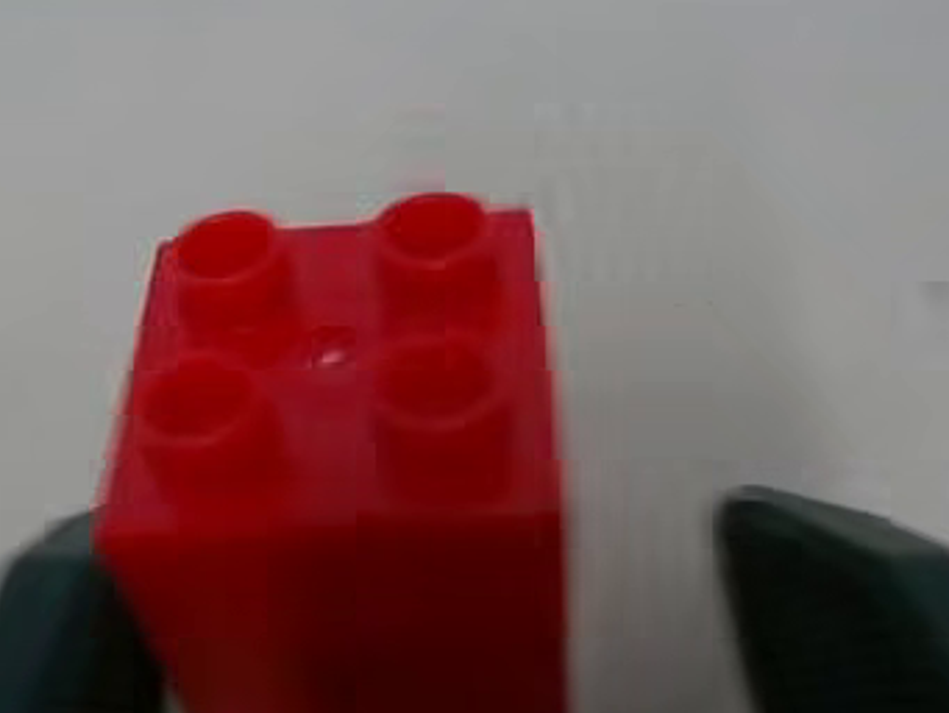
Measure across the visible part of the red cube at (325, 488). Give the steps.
True span ≈ 3.0 cm
Edge pixels: (105, 495), (562, 482)
Span in the image = √((562 - 105)² + (495 - 482)²) = 457 px
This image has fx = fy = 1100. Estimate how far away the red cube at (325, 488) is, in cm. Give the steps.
Distance from the camera = focal length · true span / span in the image = 1100 · 3.0 / 457 = 7.2 cm
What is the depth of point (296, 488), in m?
0.071
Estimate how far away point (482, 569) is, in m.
0.068
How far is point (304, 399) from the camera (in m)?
0.077
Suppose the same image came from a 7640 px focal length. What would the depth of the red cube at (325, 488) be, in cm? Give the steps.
Distance from the camera = focal length · true span / span in the image = 7640 · 3.0 / 457 = 50.2 cm
